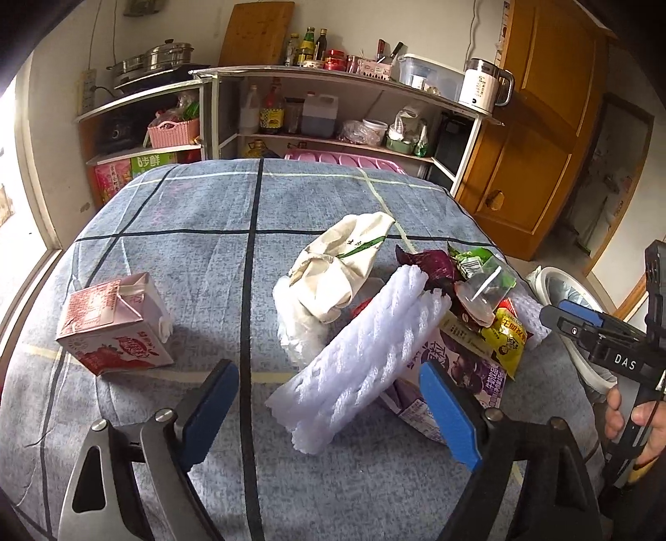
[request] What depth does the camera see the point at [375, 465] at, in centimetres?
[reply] 11.9cm
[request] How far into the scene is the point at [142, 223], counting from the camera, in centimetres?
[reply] 23.5cm
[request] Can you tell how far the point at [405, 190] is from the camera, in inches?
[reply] 15.0in
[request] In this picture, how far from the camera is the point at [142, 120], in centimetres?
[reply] 70.5cm
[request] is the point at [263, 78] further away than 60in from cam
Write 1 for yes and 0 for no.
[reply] 0
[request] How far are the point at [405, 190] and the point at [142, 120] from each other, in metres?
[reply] 1.171m
